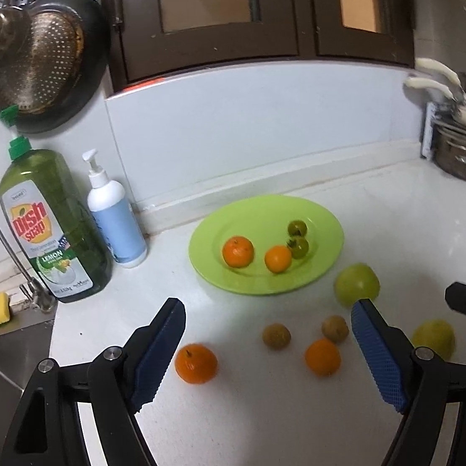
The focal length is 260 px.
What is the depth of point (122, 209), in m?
0.313
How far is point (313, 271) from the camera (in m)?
0.304
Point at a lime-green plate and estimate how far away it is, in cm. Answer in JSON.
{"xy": [263, 218], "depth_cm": 42.5}
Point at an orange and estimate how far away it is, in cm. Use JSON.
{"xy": [195, 362], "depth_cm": 20.3}
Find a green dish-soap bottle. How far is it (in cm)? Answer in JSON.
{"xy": [55, 229], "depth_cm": 24.4}
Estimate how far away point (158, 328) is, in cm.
8.5
